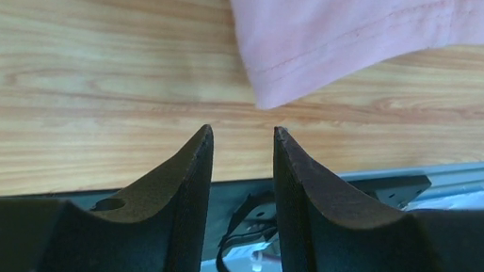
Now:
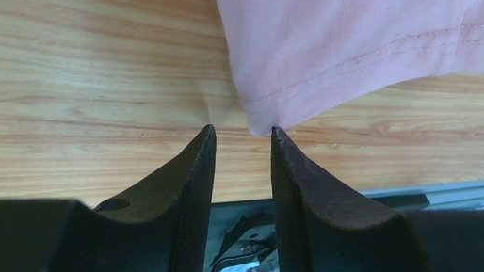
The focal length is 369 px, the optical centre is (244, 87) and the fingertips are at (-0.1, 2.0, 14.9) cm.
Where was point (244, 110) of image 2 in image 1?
[250, 83]
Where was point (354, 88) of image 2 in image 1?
[355, 61]
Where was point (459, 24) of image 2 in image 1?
out of view
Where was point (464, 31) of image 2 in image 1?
[459, 3]
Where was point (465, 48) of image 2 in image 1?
[460, 20]
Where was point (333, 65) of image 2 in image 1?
[334, 37]
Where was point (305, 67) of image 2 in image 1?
[307, 39]
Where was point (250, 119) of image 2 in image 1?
[255, 92]
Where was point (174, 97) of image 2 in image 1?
[184, 71]
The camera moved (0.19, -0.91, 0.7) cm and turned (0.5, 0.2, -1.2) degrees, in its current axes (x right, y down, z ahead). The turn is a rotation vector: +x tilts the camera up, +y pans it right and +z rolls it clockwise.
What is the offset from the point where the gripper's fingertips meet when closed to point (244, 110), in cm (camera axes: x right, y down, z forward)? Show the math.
Same point in image 1: (250, 83)
Lens distortion: small
Without the rotation = (250, 83) rotated by (-0.5, -0.2, 1.2) degrees = (249, 86)
Disparity in y = 86 - 110 = -24 px
Pixels from centre = 86 - 87 = -1 px
Depth = (focal length * move down - pixels from centre * move ahead) / disparity = (369 * (-0.91) - (-1) * 0.7) / (-24) = (-335.79 - (-0.7)) / (-24) = -335.09 / (-24) = 14.0 cm
Right of the camera = (x - centre x) * depth / focal length = (244 - 244) * 14.0 / 369 = 0.0 cm
Down from the camera = (y - centre y) * depth / focal length = (110 - 87) * 14.0 / 369 = 0.9 cm
Offset = (right, down, depth) - fingertips = (0.0, 0.9, 14.0) - (-0.1, 2.0, 14.9) = (0.1, -1.1, -0.9) cm
Would closing now pinch that exact spot? maybe
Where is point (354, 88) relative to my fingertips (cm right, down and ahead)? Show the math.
Same point in image 1: (355, 61)
Lens distortion: small
Without the rotation = (355, 61) rotated by (-0.5, -0.2, 1.2) degrees = (354, 67)
Disparity in y = 67 - 88 = -21 px
Pixels from centre = 67 - 87 = -20 px
Depth = (focal length * move down - pixels from centre * move ahead) / disparity = (369 * (-0.91) - (-20) * 0.7) / (-21) = (-335.79 - (-14)) / (-21) = -321.79 / (-21) = 15.3 cm
Right of the camera = (x - centre x) * depth / focal length = (354 - 244) * 15.3 / 369 = 4.6 cm
Down from the camera = (y - centre y) * depth / focal length = (88 - 87) * 15.3 / 369 = 0.0 cm
Offset = (right, down, depth) - fingertips = (4.6, 0.0, 15.3) - (-0.1, 2.0, 14.9) = (4.7, -2.0, 0.4) cm
Would closing now pinch that exact spot? no
